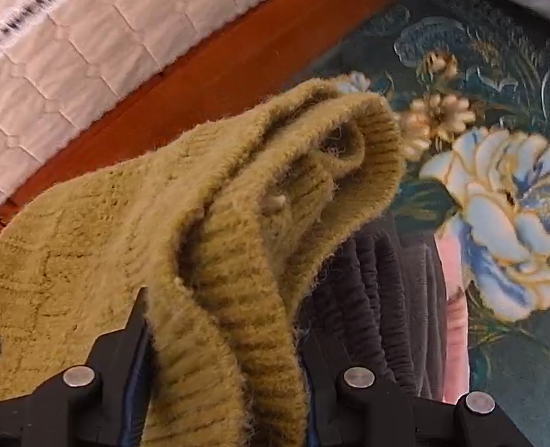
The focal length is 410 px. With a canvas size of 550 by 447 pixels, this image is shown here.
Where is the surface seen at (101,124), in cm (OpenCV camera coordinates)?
(-21.4, -12.3, 46.9)

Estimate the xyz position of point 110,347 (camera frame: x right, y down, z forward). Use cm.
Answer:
(-4.0, 3.2, 9.4)

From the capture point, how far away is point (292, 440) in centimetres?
8.7

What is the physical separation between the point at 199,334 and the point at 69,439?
3.8cm

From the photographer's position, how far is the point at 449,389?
245mm

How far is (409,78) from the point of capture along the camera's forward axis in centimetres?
48.6

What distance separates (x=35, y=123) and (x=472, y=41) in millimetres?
573

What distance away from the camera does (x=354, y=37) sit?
574 millimetres

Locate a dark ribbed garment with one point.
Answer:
(373, 288)

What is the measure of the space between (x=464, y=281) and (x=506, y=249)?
5.0 centimetres

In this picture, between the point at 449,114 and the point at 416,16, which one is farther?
the point at 416,16

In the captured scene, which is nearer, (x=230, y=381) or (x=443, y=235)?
(x=230, y=381)

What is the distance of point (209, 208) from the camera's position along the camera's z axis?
100 millimetres

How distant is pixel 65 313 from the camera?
191 mm

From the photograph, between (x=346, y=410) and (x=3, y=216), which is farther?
(x=3, y=216)

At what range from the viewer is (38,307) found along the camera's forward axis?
203 mm

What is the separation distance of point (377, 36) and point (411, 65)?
9.5 cm

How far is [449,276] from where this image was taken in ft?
1.02
